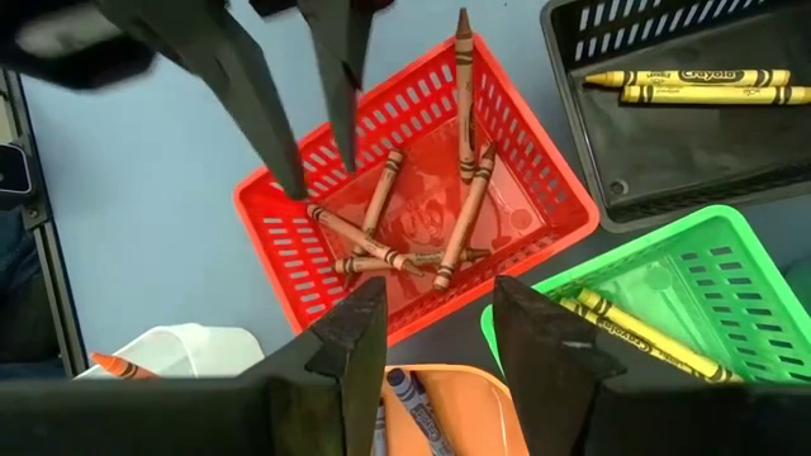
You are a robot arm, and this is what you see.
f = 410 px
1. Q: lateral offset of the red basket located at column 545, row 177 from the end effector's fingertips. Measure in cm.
Right 5.9 cm
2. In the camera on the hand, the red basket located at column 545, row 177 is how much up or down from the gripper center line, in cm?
Up 0.7 cm
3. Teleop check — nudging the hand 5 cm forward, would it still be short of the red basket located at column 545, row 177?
Yes
